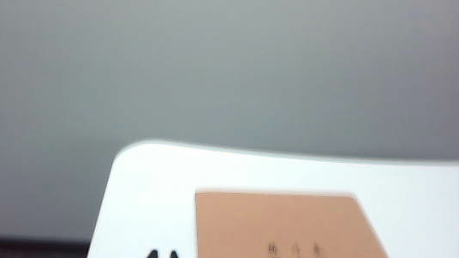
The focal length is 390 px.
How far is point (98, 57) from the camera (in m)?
0.805
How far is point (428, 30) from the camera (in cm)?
76.4
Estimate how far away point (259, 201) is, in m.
0.424
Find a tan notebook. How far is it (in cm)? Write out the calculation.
Pixel: (315, 242)
Opposite edges: (199, 253), (384, 253)
Size in the image = 384 - 199 = 185 px
True size ≈ 17.9 cm
Depth = focal length × true size / size in the image = 390 × 17.9 / 185 = 37.7 cm
